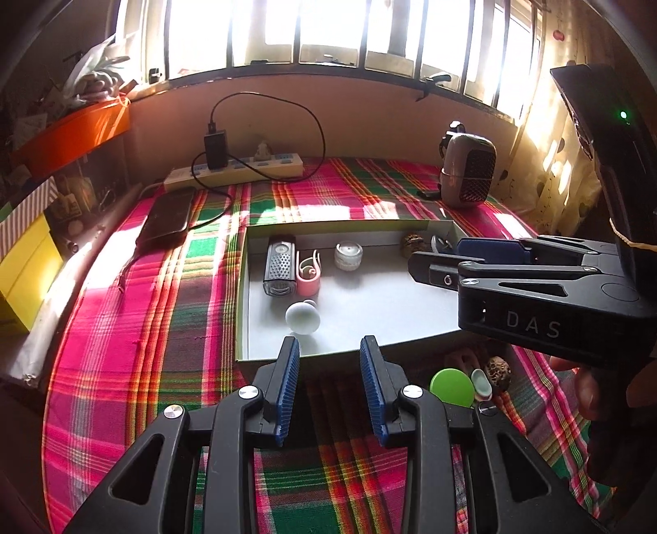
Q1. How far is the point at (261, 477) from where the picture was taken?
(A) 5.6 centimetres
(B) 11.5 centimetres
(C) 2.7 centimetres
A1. (B)

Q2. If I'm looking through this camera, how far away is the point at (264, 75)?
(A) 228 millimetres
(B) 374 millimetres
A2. (B)

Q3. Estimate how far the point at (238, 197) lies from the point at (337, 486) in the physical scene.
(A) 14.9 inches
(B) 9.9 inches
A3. (A)

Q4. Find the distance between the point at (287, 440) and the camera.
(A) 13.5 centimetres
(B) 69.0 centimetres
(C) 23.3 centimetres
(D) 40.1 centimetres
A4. (A)

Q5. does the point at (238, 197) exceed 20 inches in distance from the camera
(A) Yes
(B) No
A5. (B)

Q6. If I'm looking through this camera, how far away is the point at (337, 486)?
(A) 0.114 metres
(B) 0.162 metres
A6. (A)

